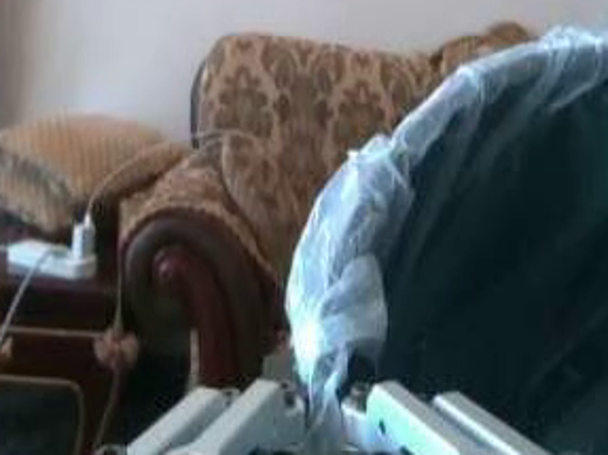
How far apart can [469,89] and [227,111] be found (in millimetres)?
1891

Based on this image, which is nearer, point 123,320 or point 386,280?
point 386,280

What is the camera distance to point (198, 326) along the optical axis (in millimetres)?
1540

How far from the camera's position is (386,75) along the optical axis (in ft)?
7.067

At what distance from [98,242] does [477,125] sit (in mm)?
1549

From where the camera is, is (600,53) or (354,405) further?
(600,53)

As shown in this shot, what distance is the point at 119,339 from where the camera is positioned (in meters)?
1.551

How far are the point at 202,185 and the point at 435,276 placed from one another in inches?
58.13

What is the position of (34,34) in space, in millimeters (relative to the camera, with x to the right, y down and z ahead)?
(-935, -504, 2316)

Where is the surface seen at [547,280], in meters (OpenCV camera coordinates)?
(0.087, 0.014, 0.252)

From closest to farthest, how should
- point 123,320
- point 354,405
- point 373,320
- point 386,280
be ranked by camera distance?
point 354,405 < point 373,320 < point 386,280 < point 123,320

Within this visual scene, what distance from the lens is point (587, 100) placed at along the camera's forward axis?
24.1cm

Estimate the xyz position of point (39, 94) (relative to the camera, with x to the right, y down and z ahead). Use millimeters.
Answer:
(-925, -352, 2343)

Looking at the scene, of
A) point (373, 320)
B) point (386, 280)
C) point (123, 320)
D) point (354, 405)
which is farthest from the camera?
point (123, 320)

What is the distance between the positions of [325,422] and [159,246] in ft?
4.528

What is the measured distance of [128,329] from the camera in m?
1.565

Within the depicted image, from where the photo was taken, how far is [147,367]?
161.1 centimetres

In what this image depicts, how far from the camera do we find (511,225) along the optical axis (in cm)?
24.6

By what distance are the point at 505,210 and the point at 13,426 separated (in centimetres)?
209.0

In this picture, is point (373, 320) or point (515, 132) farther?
point (515, 132)

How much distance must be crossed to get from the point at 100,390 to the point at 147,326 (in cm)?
18.2

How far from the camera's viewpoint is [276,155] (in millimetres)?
2083

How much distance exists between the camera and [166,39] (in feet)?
7.705
